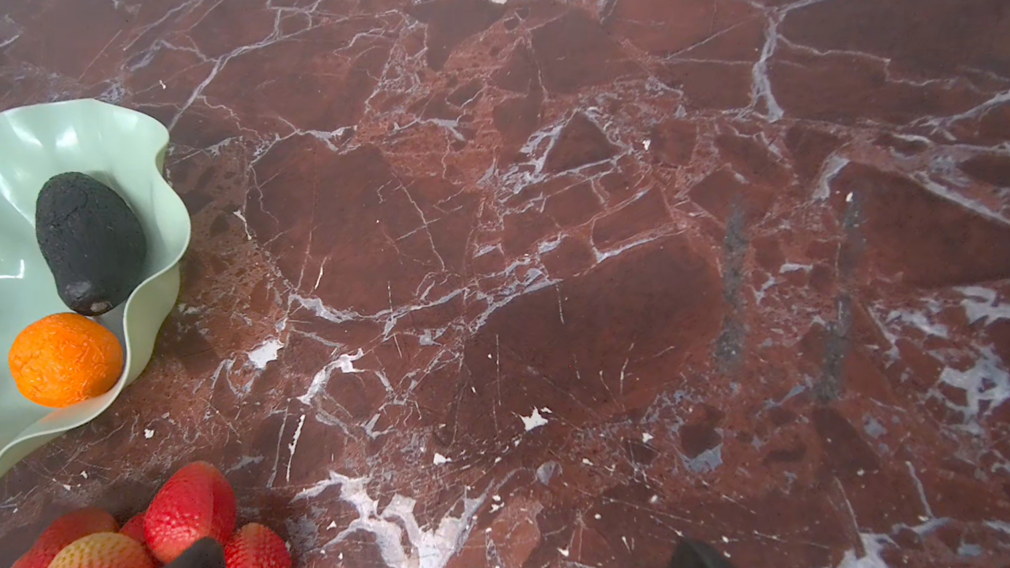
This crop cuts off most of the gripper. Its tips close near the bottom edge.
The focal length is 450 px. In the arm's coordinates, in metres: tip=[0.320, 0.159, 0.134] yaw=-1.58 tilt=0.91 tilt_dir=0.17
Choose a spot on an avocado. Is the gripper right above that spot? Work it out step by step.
Avocado: pixel (93, 244)
Where the gripper would land: (498, 536)
Error right in the picture ≈ -0.218 m
Error up in the picture ≈ 0.141 m
Picture right, in the arm's axes = (cos(yaw), sin(yaw)) = (cos(-1.58), sin(-1.58)) = (-0.009, -1.000)
Picture up, in the arm's axes = (-sin(yaw), cos(yaw)) = (1.000, -0.009)
Move = error right * picture right + error up * picture up = -0.218 * (-0.009, -1.000) + 0.141 * (1.000, -0.009) = (0.143, 0.217) m
Target = tip + move = (0.320, 0.159) + (0.143, 0.217) = (0.463, 0.376) m
Length of the move = sqrt(0.143^2 + 0.217^2) = 0.260 m
Lined up (within 0.02 m)? 0.260 >= 0.02, so no
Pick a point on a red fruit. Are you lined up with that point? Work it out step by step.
Red fruit: pixel (190, 511)
Where the gripper would land: (498, 536)
Error right in the picture ≈ -0.119 m
Error up in the picture ≈ 0.010 m
Picture right, in the arm's axes = (cos(yaw), sin(yaw)) = (cos(-1.58), sin(-1.58)) = (-0.009, -1.000)
Picture up, in the arm's axes = (-sin(yaw), cos(yaw)) = (1.000, -0.009)
Move = error right * picture right + error up * picture up = -0.119 * (-0.009, -1.000) + 0.010 * (1.000, -0.009) = (0.011, 0.119) m
Target = tip + move = (0.320, 0.159) + (0.011, 0.119) = (0.331, 0.278) m
Length of the move = sqrt(0.011^2 + 0.119^2) = 0.120 m
Lined up (within 0.02 m)? 0.120 >= 0.02, so no
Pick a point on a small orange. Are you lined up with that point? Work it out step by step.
Small orange: pixel (66, 358)
Where the gripper would land: (498, 536)
Error right in the picture ≈ -0.221 m
Error up in the picture ≈ 0.080 m
Picture right, in the arm's axes = (cos(yaw), sin(yaw)) = (cos(-1.58), sin(-1.58)) = (-0.009, -1.000)
Picture up, in the arm's axes = (-sin(yaw), cos(yaw)) = (1.000, -0.009)
Move = error right * picture right + error up * picture up = -0.221 * (-0.009, -1.000) + 0.080 * (1.000, -0.009) = (0.082, 0.220) m
Target = tip + move = (0.320, 0.159) + (0.082, 0.220) = (0.402, 0.379) m
Length of the move = sqrt(0.082^2 + 0.220^2) = 0.235 m
Lined up (within 0.02 m)? 0.235 >= 0.02, so no
